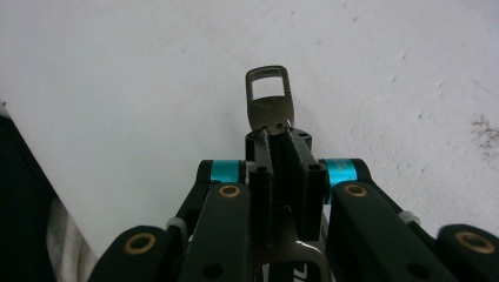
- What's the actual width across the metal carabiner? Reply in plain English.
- Looks like 0.8 inches.
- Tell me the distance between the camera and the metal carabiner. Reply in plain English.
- The camera is 4.9 inches from the metal carabiner.
